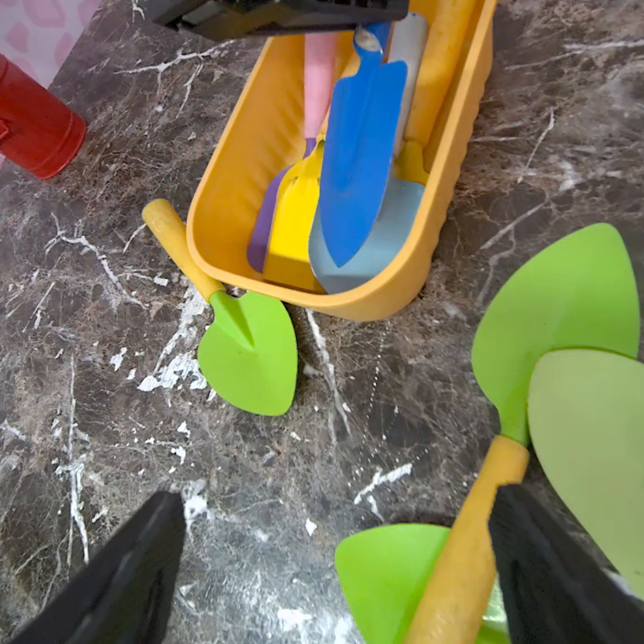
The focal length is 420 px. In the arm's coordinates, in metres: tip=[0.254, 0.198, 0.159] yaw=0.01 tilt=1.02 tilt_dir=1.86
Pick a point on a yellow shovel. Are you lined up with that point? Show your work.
Yellow shovel: pixel (295, 216)
Spot straight below the gripper: (451, 519)
Offset right in the image ≈ -0.079 m
Offset up in the image ≈ 0.176 m
Image right, in the arm's axes = (cos(yaw), sin(yaw)) = (cos(0.01), sin(0.01)) = (1.000, 0.010)
Image up, in the arm's axes = (-sin(yaw), cos(yaw)) = (-0.010, 1.000)
Move = offset right × image right + offset up × image up = -0.079 × (1.000, 0.010) + 0.176 × (-0.010, 1.000) = (-0.081, 0.175) m
Target = tip + move = (0.254, 0.198) + (-0.081, 0.175) = (0.173, 0.373) m
Length of the move = √((-0.081)² + 0.175²) = 0.193 m
Lined up (within 0.02 m)? 0.193 ≥ 0.02, so no
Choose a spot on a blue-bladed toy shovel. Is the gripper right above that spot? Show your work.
Blue-bladed toy shovel: pixel (361, 158)
Spot straight below the gripper: (451, 519)
Offset right in the image ≈ -0.014 m
Offset up in the image ≈ 0.167 m
Image right, in the arm's axes = (cos(yaw), sin(yaw)) = (cos(0.01), sin(0.01)) = (1.000, 0.010)
Image up, in the arm's axes = (-sin(yaw), cos(yaw)) = (-0.010, 1.000)
Move = offset right × image right + offset up × image up = -0.014 × (1.000, 0.010) + 0.167 × (-0.010, 1.000) = (-0.016, 0.167) m
Target = tip + move = (0.254, 0.198) + (-0.016, 0.167) = (0.238, 0.365) m
Length of the move = √((-0.016)² + 0.167²) = 0.168 m
Lined up (within 0.02 m)? 0.168 ≥ 0.02, so no
